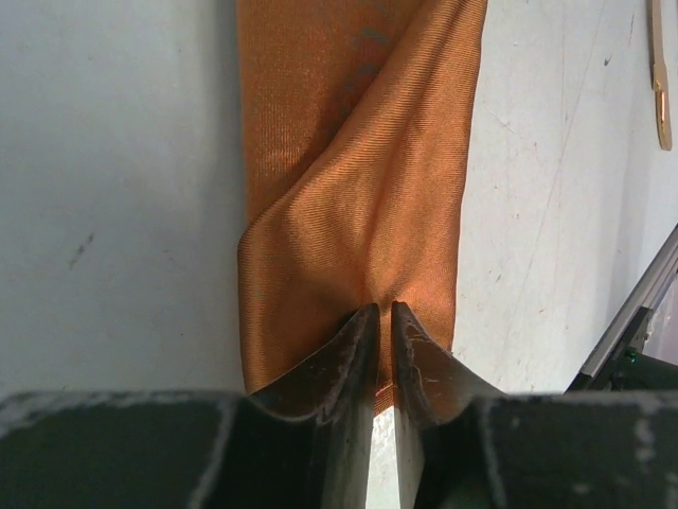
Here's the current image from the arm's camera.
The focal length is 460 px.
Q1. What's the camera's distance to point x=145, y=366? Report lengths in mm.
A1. about 107 millimeters

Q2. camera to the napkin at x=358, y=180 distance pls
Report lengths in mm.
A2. about 117 millimeters

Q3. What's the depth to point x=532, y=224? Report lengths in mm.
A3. about 240 millimeters

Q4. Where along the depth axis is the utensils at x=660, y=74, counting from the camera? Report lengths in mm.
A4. about 342 millimeters

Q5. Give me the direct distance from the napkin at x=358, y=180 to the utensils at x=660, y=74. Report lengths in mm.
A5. about 362 millimeters

